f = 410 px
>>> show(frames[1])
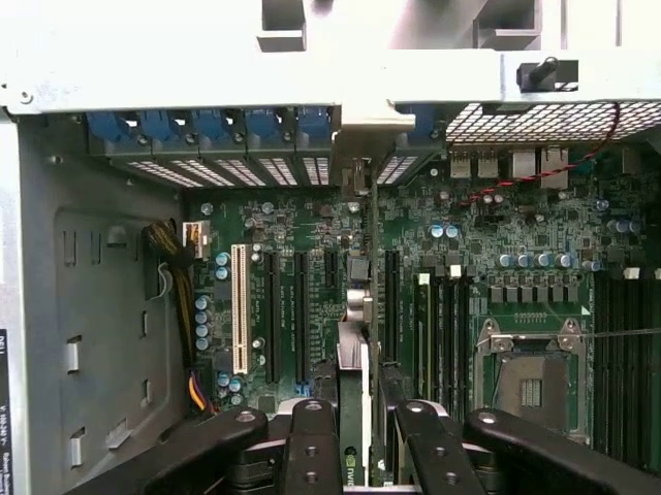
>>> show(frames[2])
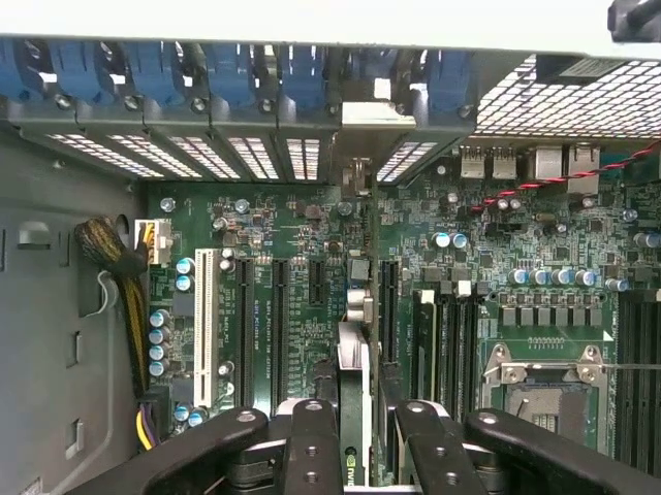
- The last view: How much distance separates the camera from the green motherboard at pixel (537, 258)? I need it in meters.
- Around 0.239 m
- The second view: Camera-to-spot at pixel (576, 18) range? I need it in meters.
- Around 0.086 m
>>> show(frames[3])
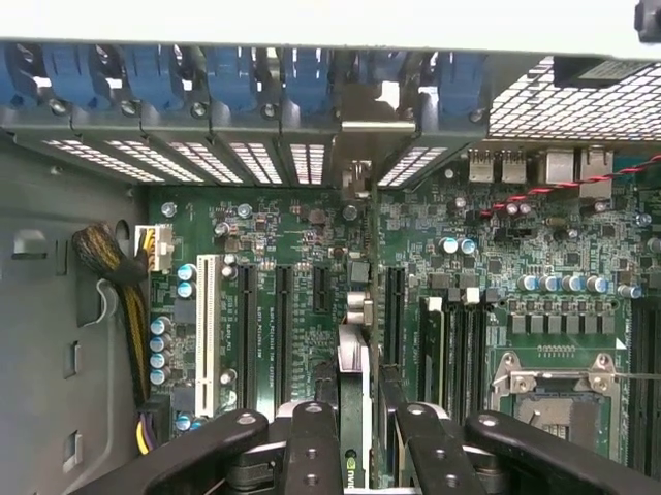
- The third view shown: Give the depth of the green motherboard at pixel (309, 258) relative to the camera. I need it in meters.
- Around 0.228 m
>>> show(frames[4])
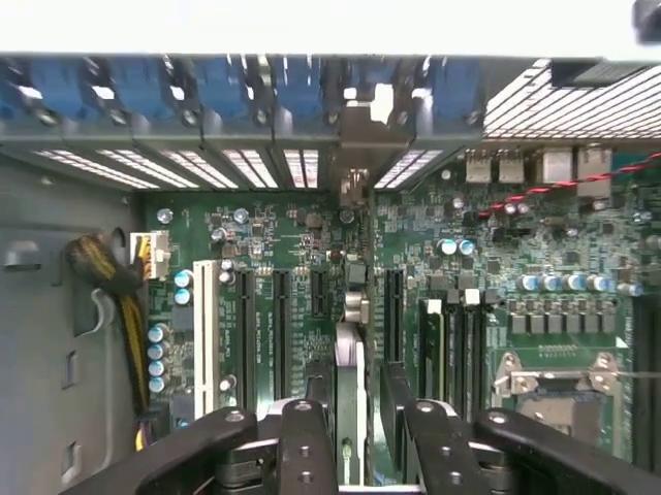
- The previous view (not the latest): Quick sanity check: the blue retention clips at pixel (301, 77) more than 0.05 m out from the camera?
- Yes
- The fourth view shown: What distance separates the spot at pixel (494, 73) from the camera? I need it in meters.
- Around 0.101 m
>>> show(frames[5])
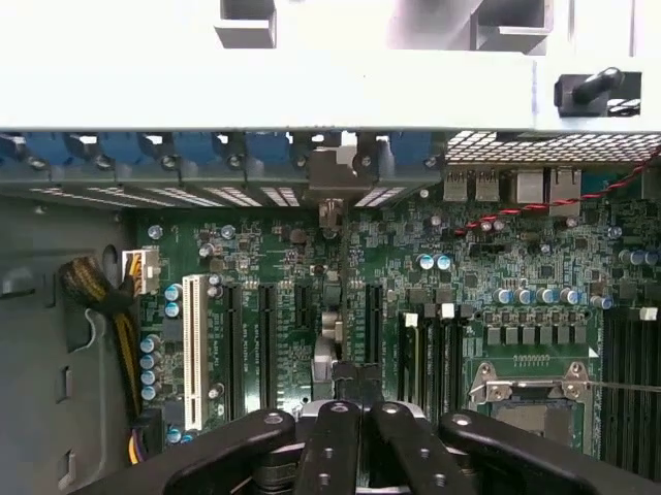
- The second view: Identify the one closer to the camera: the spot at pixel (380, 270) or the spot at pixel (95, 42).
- The spot at pixel (95, 42)
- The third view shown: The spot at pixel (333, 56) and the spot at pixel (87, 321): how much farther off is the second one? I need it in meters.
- Around 0.070 m
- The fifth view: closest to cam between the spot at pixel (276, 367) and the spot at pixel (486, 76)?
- The spot at pixel (486, 76)
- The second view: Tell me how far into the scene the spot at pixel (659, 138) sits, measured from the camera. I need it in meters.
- Around 0.202 m
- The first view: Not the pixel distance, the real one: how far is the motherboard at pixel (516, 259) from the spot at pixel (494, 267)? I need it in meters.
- Around 0.015 m
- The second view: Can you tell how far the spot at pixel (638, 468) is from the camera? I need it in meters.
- Around 0.241 m
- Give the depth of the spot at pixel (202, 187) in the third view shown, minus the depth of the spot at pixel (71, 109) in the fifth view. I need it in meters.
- 0.142 m
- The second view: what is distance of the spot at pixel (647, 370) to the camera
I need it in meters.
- Around 0.241 m
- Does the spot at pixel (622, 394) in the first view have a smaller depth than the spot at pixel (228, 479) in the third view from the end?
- No
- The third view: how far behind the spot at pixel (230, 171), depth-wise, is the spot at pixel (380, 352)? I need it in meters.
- Around 0.044 m
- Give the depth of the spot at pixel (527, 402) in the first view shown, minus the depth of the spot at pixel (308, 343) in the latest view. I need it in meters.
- 0.040 m
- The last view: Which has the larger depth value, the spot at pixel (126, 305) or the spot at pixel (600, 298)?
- The spot at pixel (600, 298)
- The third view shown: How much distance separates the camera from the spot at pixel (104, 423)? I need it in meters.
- Around 0.194 m
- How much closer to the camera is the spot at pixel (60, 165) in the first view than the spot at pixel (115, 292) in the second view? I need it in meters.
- 0.035 m
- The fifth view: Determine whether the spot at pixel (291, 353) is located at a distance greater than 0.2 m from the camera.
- Yes
